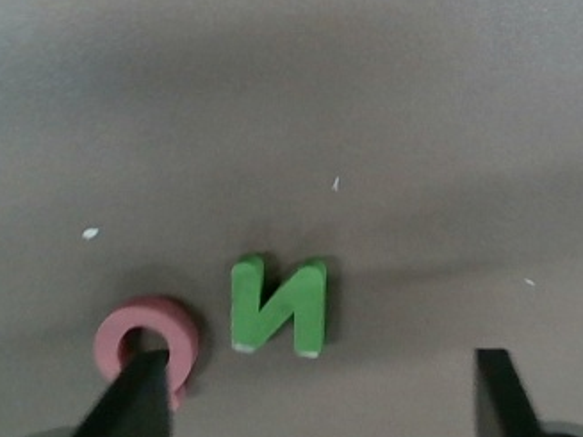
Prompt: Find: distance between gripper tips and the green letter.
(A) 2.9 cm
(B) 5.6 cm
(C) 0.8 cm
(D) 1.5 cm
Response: B

